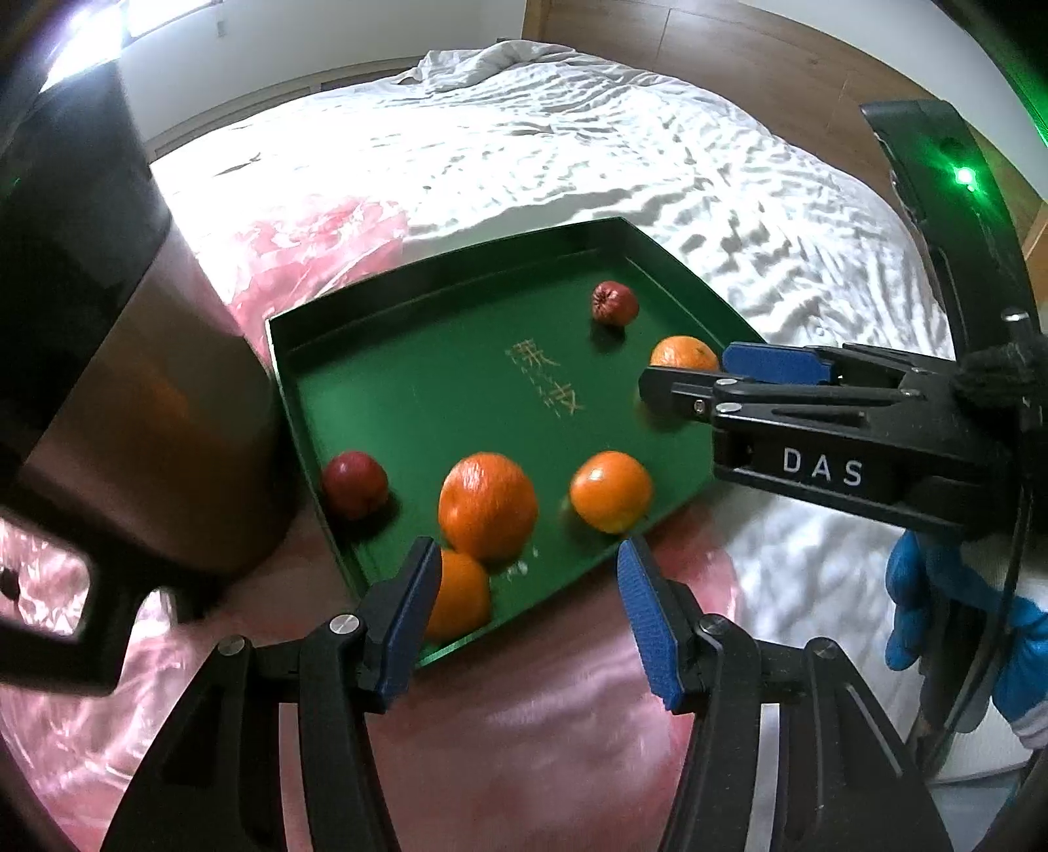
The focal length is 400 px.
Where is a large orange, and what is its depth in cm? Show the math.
Location: (489, 507)
Edges: (467, 553), (508, 459)
Apparent span = √((508 − 467)² + (553 − 459)²) = 103 px
True span ≈ 4.2 cm
Distance from the camera = focal length × true span / apparent span = 400 × 4.2 / 103 = 16.3 cm
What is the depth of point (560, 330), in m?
0.263
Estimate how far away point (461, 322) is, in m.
0.257
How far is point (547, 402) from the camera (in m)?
0.231
